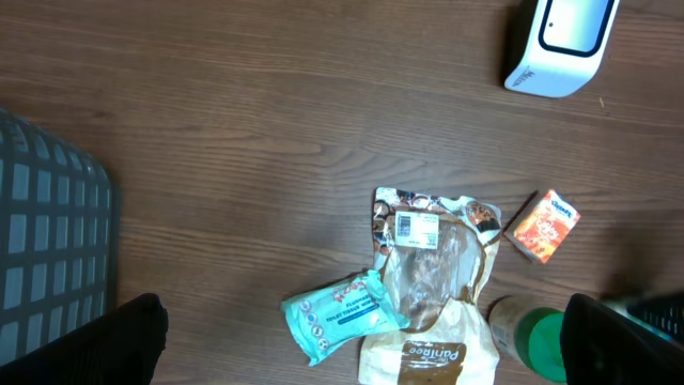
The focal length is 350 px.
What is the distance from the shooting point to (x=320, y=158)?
1.386ft

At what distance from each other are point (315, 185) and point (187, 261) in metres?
0.172

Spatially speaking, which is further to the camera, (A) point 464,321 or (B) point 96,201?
(A) point 464,321

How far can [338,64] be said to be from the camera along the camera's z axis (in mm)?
437

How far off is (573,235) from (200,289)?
0.459 meters

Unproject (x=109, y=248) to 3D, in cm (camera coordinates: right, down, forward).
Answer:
(-25.3, 6.0, 37.2)

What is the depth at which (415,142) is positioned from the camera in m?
0.432

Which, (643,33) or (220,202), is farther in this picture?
(643,33)

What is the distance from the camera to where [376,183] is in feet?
1.391

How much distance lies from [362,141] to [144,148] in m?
0.260

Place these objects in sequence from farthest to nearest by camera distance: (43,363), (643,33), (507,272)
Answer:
(643,33), (507,272), (43,363)

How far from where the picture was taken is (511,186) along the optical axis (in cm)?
43.5

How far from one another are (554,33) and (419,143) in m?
0.189

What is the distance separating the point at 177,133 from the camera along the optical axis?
41.4 cm

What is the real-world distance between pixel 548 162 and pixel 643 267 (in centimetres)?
17.9

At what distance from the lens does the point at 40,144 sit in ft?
0.878

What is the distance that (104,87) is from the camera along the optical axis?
0.414 metres

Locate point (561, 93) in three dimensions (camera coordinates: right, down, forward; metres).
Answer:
(0.276, -0.126, 0.434)

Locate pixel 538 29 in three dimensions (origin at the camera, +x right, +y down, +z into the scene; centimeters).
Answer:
(21.7, -18.3, 38.3)

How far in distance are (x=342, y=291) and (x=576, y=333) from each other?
0.305 meters

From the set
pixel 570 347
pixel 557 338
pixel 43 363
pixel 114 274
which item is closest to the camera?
pixel 43 363

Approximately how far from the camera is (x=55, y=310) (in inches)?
11.15

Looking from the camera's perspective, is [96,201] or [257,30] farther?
[257,30]
